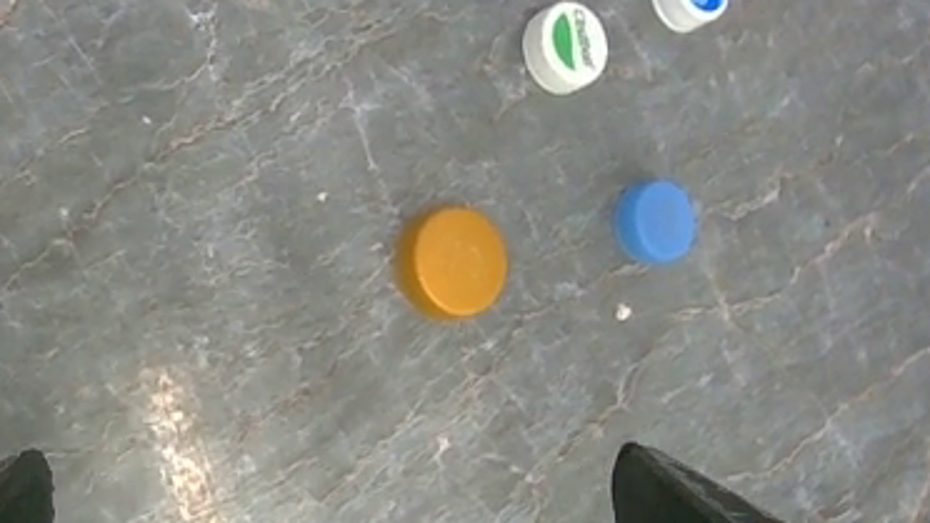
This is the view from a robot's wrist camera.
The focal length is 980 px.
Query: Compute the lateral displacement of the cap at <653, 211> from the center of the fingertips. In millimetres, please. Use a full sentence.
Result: Measured left/right from the fingertips, the cap at <653, 211> sits 124 millimetres right.
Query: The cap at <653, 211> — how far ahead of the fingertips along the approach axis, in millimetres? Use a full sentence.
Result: The forward distance from the fingertips along the gripper's pointing direction to the cap at <653, 211> is 205 millimetres.
